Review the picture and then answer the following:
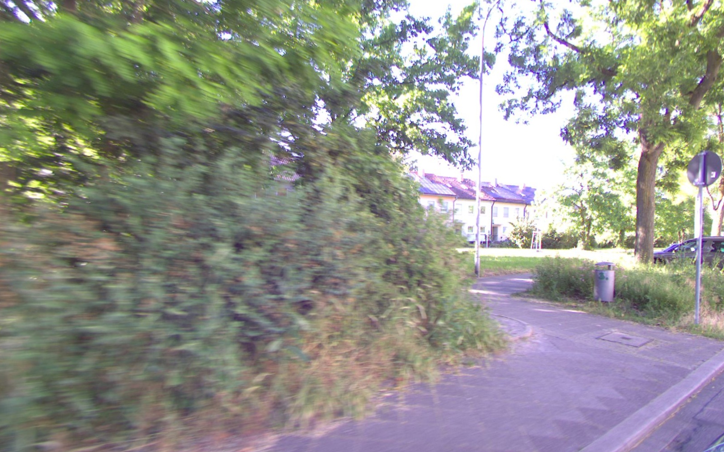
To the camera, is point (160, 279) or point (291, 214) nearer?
point (160, 279)

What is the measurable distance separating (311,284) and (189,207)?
1.28 meters

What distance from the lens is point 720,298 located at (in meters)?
8.44

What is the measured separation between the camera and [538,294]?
10.3 meters

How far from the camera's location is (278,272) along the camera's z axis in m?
3.69

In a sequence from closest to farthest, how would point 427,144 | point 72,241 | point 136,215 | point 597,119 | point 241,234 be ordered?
1. point 72,241
2. point 136,215
3. point 241,234
4. point 597,119
5. point 427,144

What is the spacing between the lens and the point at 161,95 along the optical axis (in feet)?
10.3

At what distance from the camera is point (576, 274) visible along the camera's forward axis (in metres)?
9.82

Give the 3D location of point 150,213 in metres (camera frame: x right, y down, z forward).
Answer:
(-1.51, -0.09, 3.16)

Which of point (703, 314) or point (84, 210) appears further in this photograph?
point (703, 314)

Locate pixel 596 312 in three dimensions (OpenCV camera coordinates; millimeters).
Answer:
(4386, 1565, 8418)

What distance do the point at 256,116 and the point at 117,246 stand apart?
1.81 meters

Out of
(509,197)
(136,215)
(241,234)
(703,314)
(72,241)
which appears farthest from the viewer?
(509,197)

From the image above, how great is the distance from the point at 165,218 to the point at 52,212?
0.70 metres

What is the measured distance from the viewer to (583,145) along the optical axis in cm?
1231

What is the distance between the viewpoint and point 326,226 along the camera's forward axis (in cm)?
351

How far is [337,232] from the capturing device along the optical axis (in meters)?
4.08

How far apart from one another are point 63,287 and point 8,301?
500 mm

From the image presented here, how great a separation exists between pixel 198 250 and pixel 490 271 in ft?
41.3

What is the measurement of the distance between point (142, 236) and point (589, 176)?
44.3 meters

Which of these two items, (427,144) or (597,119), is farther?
(427,144)

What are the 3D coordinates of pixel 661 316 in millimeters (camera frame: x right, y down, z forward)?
(5232, 1522, 7858)

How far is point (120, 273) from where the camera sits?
2695 mm
